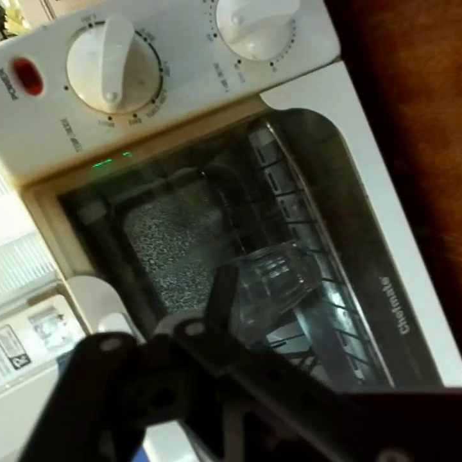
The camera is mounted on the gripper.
**Would the pale round knob at x=112, y=65 go between two walls 6 cm apart?**
yes

